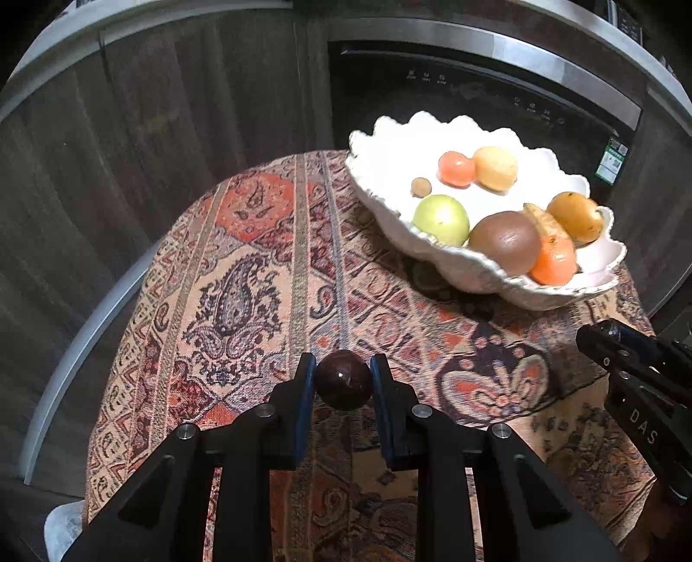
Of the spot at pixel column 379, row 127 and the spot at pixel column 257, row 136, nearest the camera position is the spot at pixel column 379, row 127.
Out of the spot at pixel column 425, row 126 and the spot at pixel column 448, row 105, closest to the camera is the spot at pixel column 425, row 126.
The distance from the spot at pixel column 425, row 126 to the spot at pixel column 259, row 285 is 273 millimeters.
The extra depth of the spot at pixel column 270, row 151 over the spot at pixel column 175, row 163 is 160 millimeters.
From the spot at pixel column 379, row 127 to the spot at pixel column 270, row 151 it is 291 millimeters.
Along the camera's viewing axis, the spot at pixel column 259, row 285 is 208 millimeters out.
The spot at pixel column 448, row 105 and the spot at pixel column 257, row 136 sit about 353 millimeters from each other.
